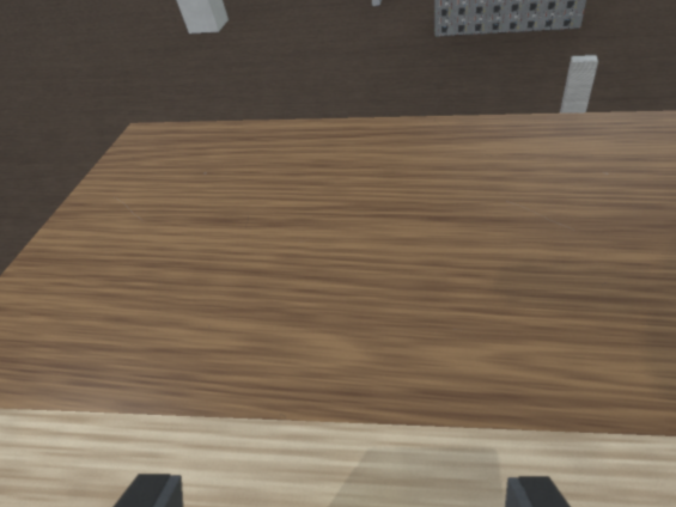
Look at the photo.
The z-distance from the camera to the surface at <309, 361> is 267 mm.
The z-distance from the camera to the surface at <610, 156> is 343 mm.
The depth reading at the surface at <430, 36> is 2632 mm.
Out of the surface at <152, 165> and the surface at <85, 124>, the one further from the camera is the surface at <85, 124>.
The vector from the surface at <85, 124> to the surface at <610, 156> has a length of 2697 mm.
